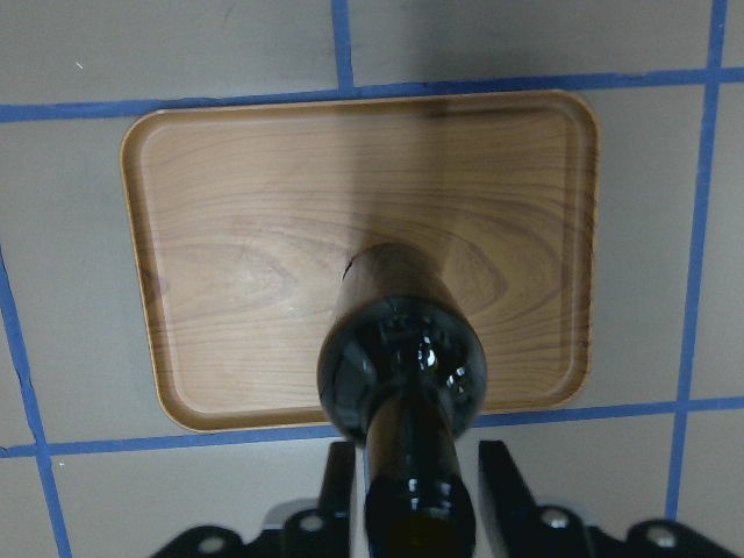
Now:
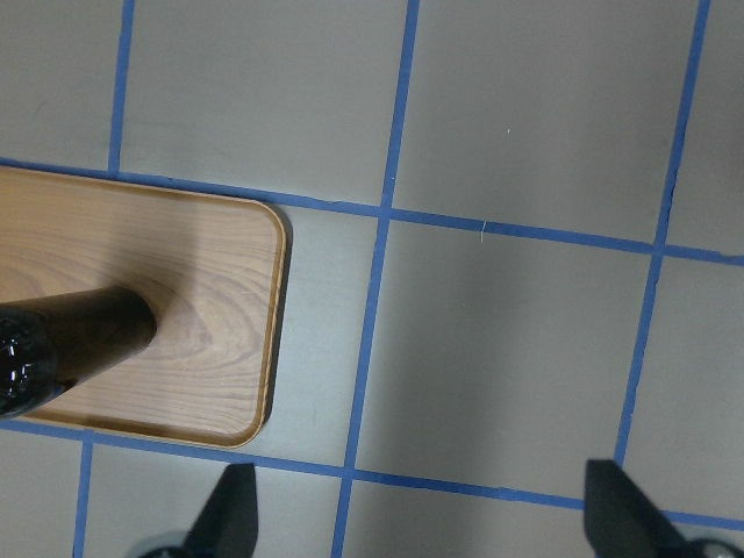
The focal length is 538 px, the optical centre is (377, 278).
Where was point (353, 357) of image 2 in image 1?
[682, 270]
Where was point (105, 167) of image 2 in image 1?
[335, 85]
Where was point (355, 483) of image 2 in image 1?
[690, 415]
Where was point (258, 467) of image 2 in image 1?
[577, 421]
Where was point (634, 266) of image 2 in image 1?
out of view
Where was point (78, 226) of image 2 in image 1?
[313, 172]
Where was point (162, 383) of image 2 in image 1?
hidden
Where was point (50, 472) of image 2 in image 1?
hidden
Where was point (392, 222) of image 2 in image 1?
[722, 87]
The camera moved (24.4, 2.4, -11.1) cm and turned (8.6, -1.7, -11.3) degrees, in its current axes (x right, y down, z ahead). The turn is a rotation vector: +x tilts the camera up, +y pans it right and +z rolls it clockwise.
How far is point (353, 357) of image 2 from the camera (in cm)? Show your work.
In image 1: (682, 270)
Lens distortion: small
Corrected for the turn = (682, 270) rotated by (-8.6, 1.7, 11.3) degrees = (696, 415)
Disparity in x = 696 − 353 = 343 px
Pixels from centre = 696 − 377 = 319 px
Depth = (focal length × move right − pixels from centre × move ahead) / disparity = (538 × 24.4 − 319 × (-11.1)) / 343 = (13127.2 − (-3540.9)) / 343 = 16668.1 / 343 = 48.6 cm
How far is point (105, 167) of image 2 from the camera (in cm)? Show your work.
In image 1: (335, 85)
Lens distortion: small
Corrected for the turn = (335, 85) rotated by (-8.6, 1.7, 11.3) degrees = (382, 169)
Disparity in x = 382 − 105 = 277 px
Pixels from centre = 382 − 377 = 5 px
Depth = (focal length × move right − pixels from centre × move ahead) / disparity = (538 × 24.4 − 5 × (-11.1)) / 277 = (13127.2 − (-55.5)) / 277 = 13182.7 / 277 = 47.6 cm
